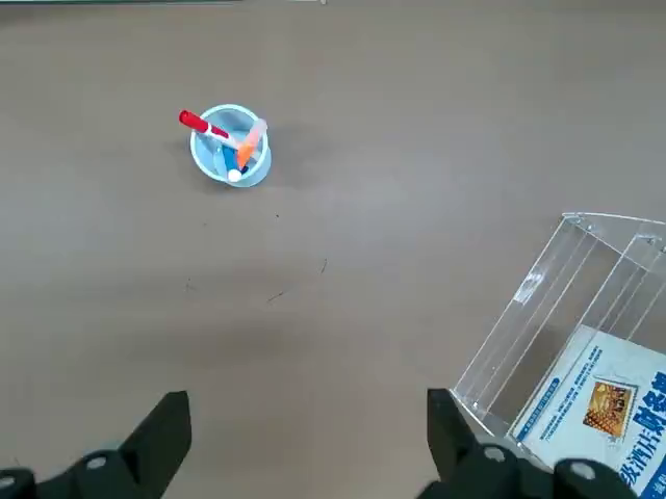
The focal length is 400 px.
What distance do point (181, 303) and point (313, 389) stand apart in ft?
0.750

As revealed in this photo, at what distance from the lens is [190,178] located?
0.567 meters

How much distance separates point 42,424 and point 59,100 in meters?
0.461

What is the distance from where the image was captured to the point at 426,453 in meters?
0.602

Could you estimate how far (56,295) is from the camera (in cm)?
56.7

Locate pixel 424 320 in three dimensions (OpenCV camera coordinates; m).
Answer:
(0.132, 0.102, 0.591)

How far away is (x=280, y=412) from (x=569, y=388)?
1.264 ft

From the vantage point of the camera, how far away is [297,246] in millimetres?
579

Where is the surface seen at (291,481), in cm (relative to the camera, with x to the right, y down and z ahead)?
(-6.3, 34.4, 59.6)

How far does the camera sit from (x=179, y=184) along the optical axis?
56.7 centimetres

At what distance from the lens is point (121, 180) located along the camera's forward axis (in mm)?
563

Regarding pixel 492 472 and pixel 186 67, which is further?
pixel 186 67

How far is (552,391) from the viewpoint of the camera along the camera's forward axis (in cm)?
50.0

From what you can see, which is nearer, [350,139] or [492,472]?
[492,472]

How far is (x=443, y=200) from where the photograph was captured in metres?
0.583

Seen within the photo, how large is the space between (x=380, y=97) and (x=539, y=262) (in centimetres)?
33.6
